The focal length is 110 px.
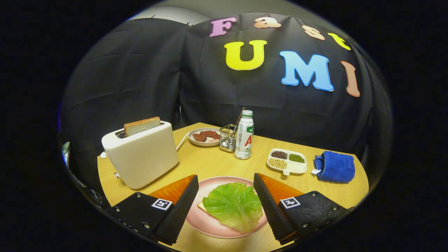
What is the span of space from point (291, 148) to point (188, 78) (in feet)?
2.990

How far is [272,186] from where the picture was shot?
0.327 feet

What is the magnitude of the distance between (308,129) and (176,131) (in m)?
0.818

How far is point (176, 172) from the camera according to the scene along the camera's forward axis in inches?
12.55

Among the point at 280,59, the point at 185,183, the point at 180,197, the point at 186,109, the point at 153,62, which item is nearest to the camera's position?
the point at 180,197

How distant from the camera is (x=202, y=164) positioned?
37.8 cm

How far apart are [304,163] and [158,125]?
1.675ft

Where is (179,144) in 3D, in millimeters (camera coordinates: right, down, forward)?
(-215, 91, 473)

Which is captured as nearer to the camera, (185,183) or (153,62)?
(185,183)

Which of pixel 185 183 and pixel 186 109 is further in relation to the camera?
pixel 186 109

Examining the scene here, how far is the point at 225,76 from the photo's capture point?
68.5 centimetres

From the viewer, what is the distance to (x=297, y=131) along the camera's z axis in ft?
1.919

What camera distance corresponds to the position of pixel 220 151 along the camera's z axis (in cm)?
47.2

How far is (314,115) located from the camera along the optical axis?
508 millimetres

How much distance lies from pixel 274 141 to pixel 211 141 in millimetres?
323

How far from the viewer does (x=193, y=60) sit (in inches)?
28.60

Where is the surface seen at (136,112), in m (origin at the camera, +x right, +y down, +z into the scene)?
(-0.637, -0.127, 0.587)
